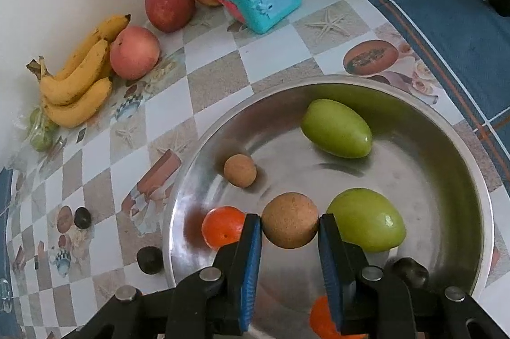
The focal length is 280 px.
Check whether the small brown round fruit located at (291,214) measures more than 0.5 in from side to side.
A: Yes B: No
A
Checking: how far is the small brown round fruit located at (291,214) from my camera right now?
A: 11.0 in B: 4.5 in C: 7.0 in D: 17.1 in
B
